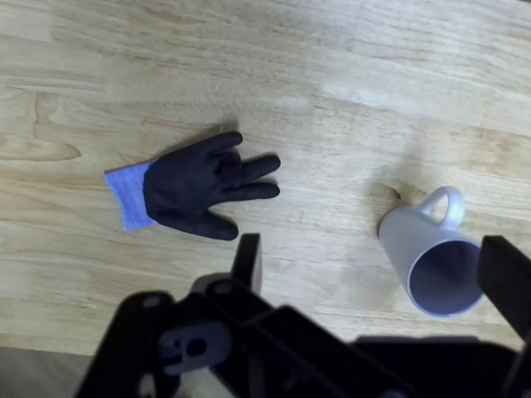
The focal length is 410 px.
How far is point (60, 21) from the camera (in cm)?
41.1
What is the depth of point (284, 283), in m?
0.52
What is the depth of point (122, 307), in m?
0.11
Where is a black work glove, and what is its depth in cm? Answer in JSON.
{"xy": [199, 177], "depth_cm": 45.0}
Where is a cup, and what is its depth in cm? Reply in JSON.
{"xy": [411, 238], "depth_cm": 40.9}
